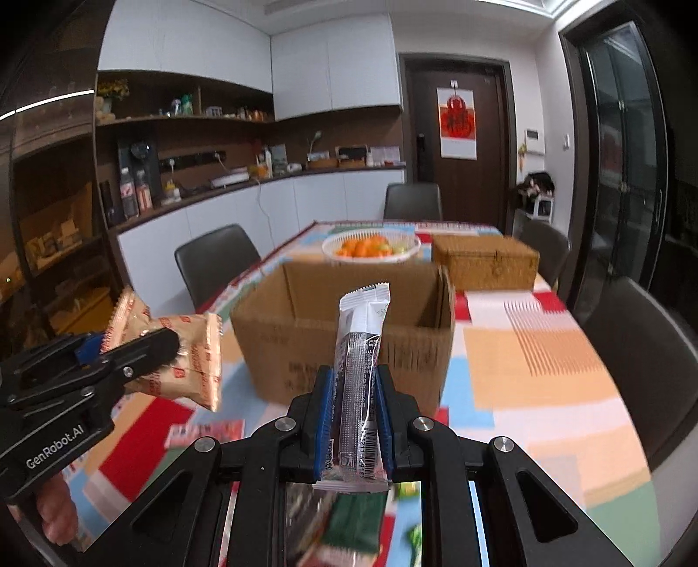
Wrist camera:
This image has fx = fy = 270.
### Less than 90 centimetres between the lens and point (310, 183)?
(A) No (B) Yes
A

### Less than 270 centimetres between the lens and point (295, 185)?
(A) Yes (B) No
A

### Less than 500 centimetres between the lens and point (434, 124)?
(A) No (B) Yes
B

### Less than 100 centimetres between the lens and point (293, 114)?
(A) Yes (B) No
B

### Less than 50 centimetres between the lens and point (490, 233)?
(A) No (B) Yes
A

